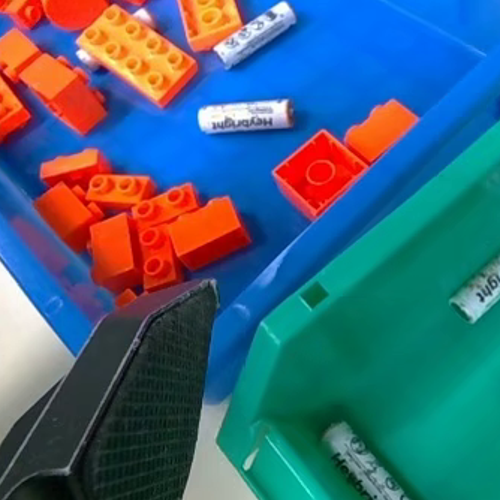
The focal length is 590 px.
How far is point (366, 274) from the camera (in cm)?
17.5
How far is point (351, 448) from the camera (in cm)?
21.3
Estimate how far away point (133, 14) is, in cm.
34.3
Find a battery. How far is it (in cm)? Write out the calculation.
Position in the image: (277, 20)
Edges: (220, 59), (291, 9)
Apparent size = sqrt((291 - 220)**2 + (59 - 9)**2) = 87 px
True size ~ 4.7 cm
Depth = focal length * true size / apparent size = 590 * 4.7 / 87 = 31.9 cm
